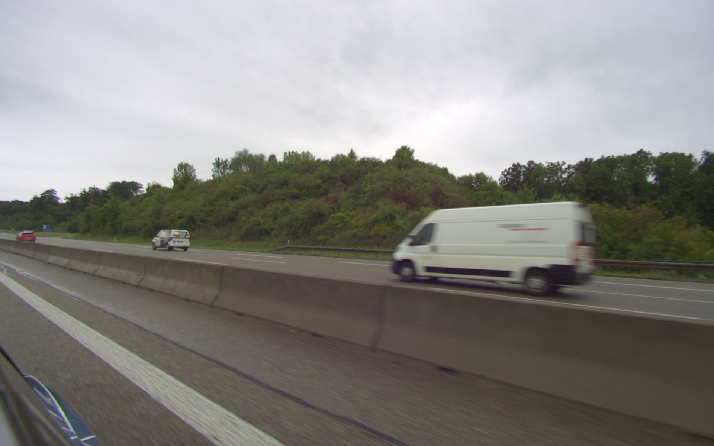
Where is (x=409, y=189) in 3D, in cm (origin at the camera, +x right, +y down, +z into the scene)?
(617, -335, 3926)

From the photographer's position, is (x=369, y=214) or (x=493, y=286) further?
(x=369, y=214)

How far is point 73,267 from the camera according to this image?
1418 cm

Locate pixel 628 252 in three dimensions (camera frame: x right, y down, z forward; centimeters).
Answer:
(634, 69, 848)

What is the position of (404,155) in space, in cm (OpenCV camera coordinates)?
(718, -870, 5004)

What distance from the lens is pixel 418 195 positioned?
126 feet

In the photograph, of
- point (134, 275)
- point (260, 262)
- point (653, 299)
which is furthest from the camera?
point (260, 262)

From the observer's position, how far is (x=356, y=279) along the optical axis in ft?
42.5

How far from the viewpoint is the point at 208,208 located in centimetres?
5974

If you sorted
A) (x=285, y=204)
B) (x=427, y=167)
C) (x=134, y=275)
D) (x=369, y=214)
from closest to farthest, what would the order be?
(x=134, y=275) → (x=369, y=214) → (x=285, y=204) → (x=427, y=167)

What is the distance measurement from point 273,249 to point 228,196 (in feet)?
95.5

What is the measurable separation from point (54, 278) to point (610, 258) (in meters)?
15.6

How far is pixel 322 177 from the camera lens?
171 feet

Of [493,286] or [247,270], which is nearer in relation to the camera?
[493,286]

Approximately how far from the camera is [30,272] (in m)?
13.4

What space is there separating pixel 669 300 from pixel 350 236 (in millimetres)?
27602

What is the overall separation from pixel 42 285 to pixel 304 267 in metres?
10.6

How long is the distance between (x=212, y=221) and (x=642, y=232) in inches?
2109

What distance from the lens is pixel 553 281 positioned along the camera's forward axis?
31.1 ft

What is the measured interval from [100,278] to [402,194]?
3055 cm

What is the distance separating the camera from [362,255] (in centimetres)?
2934

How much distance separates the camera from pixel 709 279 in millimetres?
7582
